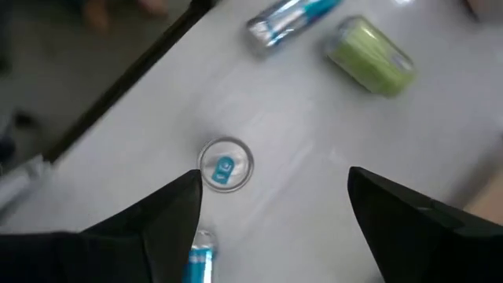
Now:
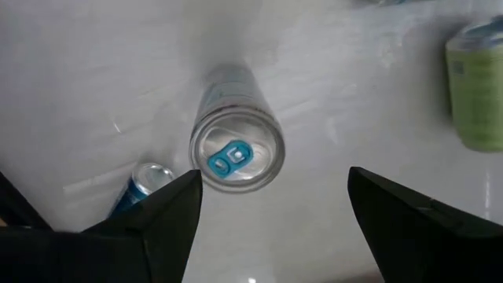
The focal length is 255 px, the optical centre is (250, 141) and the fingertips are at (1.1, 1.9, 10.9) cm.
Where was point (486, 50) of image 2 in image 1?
[344, 42]
